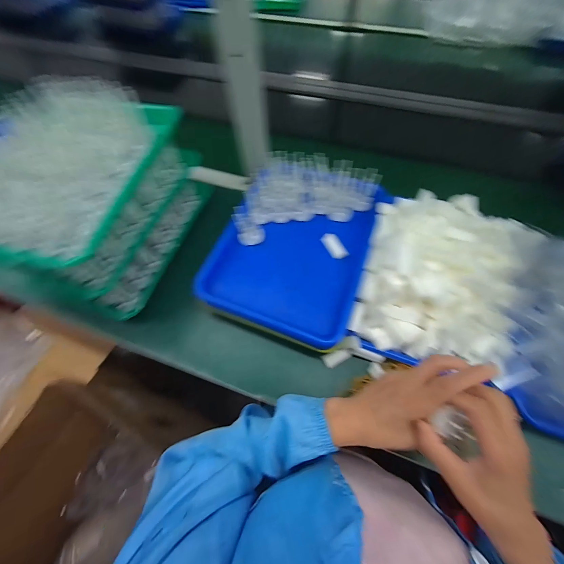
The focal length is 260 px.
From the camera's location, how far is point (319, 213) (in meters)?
0.483

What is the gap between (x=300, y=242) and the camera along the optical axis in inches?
18.75

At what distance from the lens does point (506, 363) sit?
0.368 m

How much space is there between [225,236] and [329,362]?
0.280 m

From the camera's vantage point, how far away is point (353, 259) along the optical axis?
0.432m

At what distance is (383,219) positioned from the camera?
427 millimetres

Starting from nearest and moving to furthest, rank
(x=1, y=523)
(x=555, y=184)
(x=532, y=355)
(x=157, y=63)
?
1. (x=532, y=355)
2. (x=1, y=523)
3. (x=555, y=184)
4. (x=157, y=63)

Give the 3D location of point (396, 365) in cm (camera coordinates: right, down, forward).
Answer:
(17.7, 12.8, 39.6)

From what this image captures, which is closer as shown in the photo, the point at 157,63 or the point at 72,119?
the point at 72,119

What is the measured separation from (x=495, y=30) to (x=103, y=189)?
129.2 centimetres

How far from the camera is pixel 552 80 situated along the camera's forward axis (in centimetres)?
92.7

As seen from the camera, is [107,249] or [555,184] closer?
[107,249]

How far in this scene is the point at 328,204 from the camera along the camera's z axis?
0.477 meters

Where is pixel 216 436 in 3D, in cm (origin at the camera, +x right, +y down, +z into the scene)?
(-8.5, 19.9, 33.2)

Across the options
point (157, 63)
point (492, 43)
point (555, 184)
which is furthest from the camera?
point (157, 63)

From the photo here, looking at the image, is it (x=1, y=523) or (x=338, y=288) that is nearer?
(x=338, y=288)

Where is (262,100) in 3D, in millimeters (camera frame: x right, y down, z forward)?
(-33, -313, 442)

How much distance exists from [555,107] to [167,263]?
1.469 metres

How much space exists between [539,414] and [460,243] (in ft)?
0.819

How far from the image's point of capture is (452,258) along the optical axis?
0.366 meters

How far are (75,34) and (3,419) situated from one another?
143.2 centimetres

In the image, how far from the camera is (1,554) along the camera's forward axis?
54.9 centimetres

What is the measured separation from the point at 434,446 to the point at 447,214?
33.7cm
